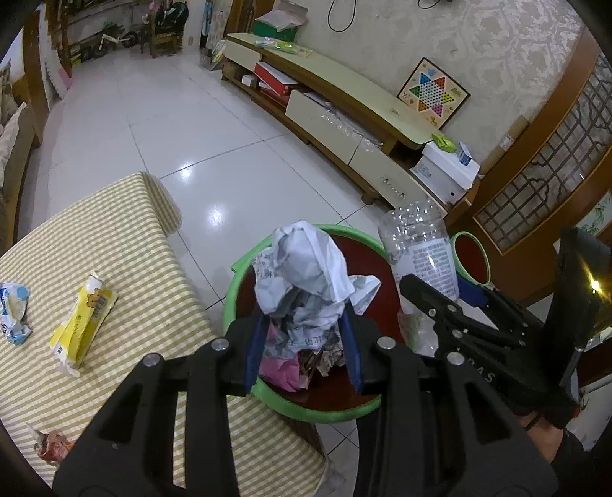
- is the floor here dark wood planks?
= No, the floor is shiny white tile.
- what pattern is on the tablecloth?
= yellow and white checks
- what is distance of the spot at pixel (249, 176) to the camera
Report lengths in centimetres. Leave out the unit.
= 98.2
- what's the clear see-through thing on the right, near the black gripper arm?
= a plastic bottle
